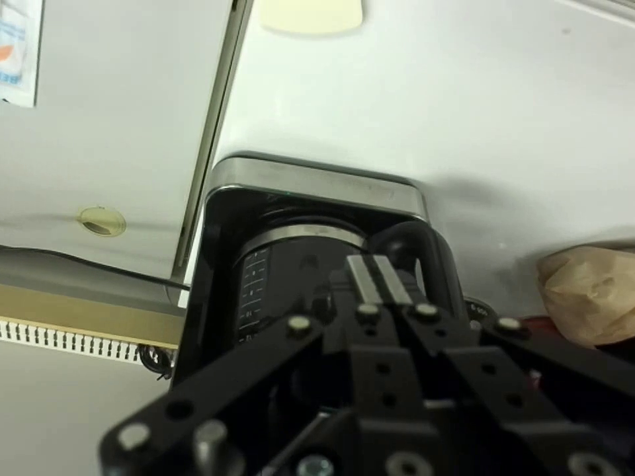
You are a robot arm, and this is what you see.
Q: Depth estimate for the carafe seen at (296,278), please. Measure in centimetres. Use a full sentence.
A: The range from the camera to the carafe seen at (296,278) is 37.4 cm.
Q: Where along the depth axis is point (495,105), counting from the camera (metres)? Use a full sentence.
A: In camera coordinates, point (495,105) has a depth of 0.395 m.
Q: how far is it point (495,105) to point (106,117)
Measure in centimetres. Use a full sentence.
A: The actual distance between point (495,105) and point (106,117) is close to 42.7 cm.
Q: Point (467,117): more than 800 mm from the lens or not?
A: Nope.
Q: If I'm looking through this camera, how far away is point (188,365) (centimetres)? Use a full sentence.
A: The range from the camera to point (188,365) is 35.0 cm.
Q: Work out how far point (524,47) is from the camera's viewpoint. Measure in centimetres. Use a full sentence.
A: Along the camera's viewing axis, point (524,47) is 35.9 cm out.
